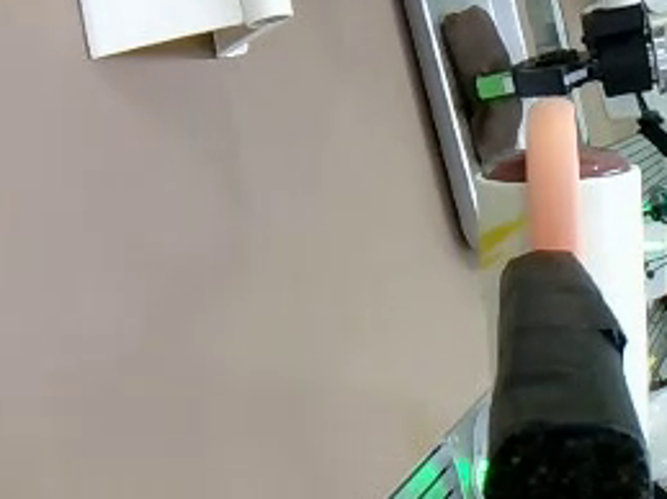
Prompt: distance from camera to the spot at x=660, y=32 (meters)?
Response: The camera is 0.859 m from the spot at x=660, y=32.

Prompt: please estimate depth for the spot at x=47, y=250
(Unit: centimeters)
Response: 44.7 cm, roughly.

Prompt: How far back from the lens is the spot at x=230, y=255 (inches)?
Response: Maybe 22.7 in.

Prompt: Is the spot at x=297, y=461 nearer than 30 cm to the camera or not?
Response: No.

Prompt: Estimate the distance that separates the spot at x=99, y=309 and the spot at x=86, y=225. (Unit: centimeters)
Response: Around 4.3 cm.

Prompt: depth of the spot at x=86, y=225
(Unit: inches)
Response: Estimated at 18.6 in.

